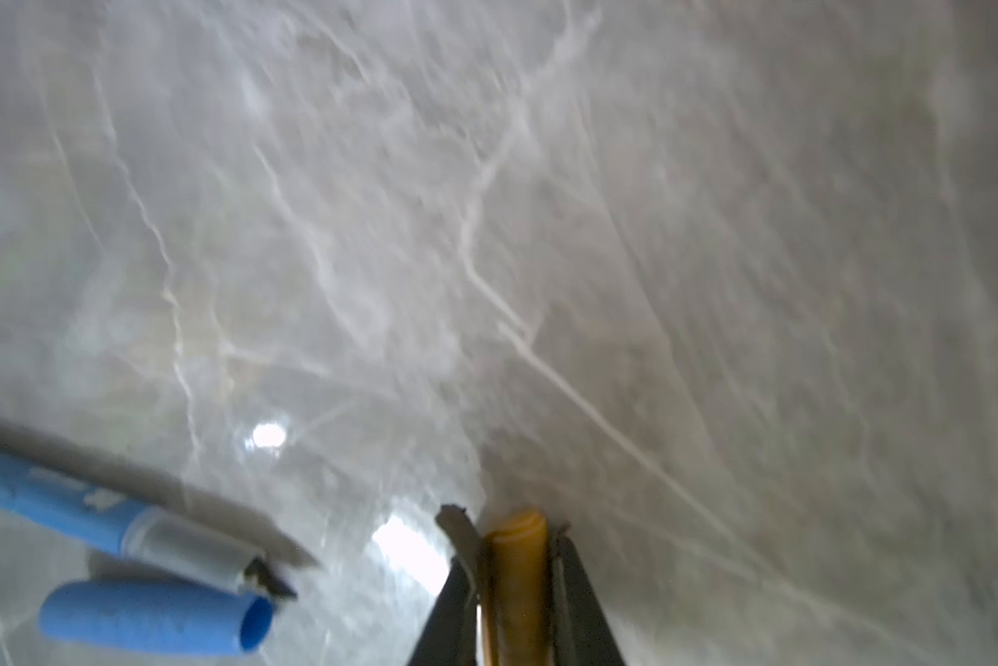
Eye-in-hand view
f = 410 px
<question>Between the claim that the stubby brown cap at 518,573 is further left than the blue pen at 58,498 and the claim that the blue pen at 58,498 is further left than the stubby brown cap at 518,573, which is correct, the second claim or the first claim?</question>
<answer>the second claim</answer>
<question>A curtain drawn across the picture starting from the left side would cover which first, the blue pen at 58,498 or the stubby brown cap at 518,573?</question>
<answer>the blue pen</answer>
